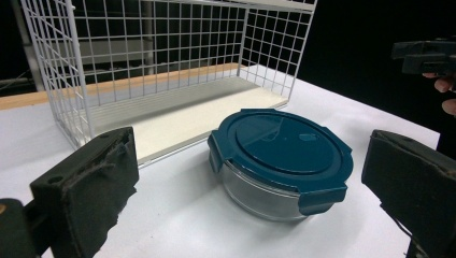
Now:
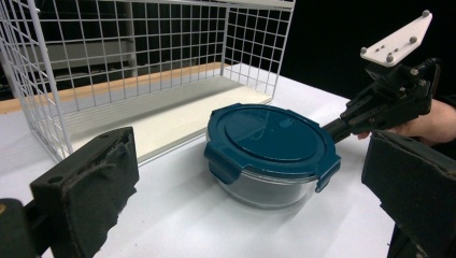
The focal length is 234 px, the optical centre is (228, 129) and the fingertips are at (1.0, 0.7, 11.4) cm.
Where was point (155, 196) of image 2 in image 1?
[161, 195]
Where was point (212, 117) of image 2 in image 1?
[224, 120]
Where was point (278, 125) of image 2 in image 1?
[292, 133]
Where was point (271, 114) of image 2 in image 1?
[286, 121]
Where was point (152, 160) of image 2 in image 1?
[165, 157]
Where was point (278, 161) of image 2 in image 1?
[286, 172]
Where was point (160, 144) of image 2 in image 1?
[174, 142]
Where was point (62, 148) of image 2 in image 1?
[86, 140]
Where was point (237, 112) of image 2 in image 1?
[250, 117]
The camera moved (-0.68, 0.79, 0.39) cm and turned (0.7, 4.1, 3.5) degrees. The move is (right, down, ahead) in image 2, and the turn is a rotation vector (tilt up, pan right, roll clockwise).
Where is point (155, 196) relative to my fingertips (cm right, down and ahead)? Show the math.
Same point in image 1: (161, 195)
Lens distortion: small
With the camera's turn undone = (161, 195) rotated by (-0.7, -4.1, -3.5) degrees = (147, 204)
Disparity in x = 147 - 155 = -8 px, too small to triangulate
Depth by eye ≈ 25.7 cm
Right of the camera = (x - centre x) · depth / focal length = (155 - 228) · 25.7 / 234 = -8.0 cm
Down from the camera = (y - centre y) · depth / focal length = (196 - 129) · 25.7 / 234 = 7.4 cm
Offset = (right, down, depth) - fingertips = (-8.0, 7.4, 25.7) - (1.0, 0.7, 11.4) = (-9.0, 6.7, 14.3) cm
Between the fingers? no
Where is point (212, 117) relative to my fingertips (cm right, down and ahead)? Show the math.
Same point in image 1: (224, 120)
Lens distortion: small
With the camera's turn undone = (224, 120) rotated by (-0.7, -4.1, -3.5) degrees = (207, 124)
Disparity in y = 124 - 117 = 7 px, too small to triangulate
Depth by eye ≈ 28.6 cm
Right of the camera = (x - centre x) · depth / focal length = (212 - 228) · 28.6 / 234 = -2.0 cm
Down from the camera = (y - centre y) · depth / focal length = (117 - 129) · 28.6 / 234 = -1.5 cm
Offset = (right, down, depth) - fingertips = (-2.0, -1.5, 28.6) - (1.0, 0.7, 11.4) = (-3.0, -2.2, 17.2) cm
Between the fingers? no
